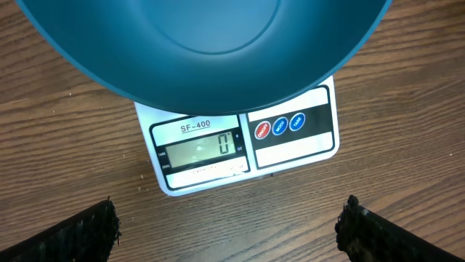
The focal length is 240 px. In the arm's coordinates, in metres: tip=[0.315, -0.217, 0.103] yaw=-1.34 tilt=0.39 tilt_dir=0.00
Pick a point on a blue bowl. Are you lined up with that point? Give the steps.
Blue bowl: at (205, 57)
Spot straight below the gripper: (221, 164)
Error right in the image ≈ -0.013 m
Error up in the image ≈ 0.081 m
Image right, in the arm's axes = (cos(yaw), sin(yaw)) = (cos(-1.34), sin(-1.34)) = (0.229, -0.973)
Image up, in the arm's axes = (-sin(yaw), cos(yaw)) = (0.973, 0.229)
Move = error right × image right + error up × image up = -0.013 × (0.229, -0.973) + 0.081 × (0.973, 0.229) = (0.076, 0.031) m
Target = tip + move = (0.315, -0.217) + (0.076, 0.031) = (0.391, -0.186) m
Length of the move = √(0.076² + 0.031²) = 0.082 m
Lined up (within 0.02 m)? 0.082 ≥ 0.02, so no
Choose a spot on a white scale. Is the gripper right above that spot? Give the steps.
White scale: at (212, 151)
Spot straight below the gripper: (221, 164)
Error right in the image ≈ -0.008 m
Error up in the image ≈ 0.011 m
Image right, in the arm's axes = (cos(yaw), sin(yaw)) = (cos(-1.34), sin(-1.34)) = (0.229, -0.973)
Image up, in the arm's axes = (-sin(yaw), cos(yaw)) = (0.973, 0.229)
Move = error right × image right + error up × image up = -0.008 × (0.229, -0.973) + 0.011 × (0.973, 0.229) = (0.009, 0.010) m
Target = tip + move = (0.315, -0.217) + (0.009, 0.010) = (0.324, -0.207) m
Length of the move = √(0.009² + 0.010²) = 0.013 m
Lined up (within 0.02 m)? 0.013 < 0.02, so yes
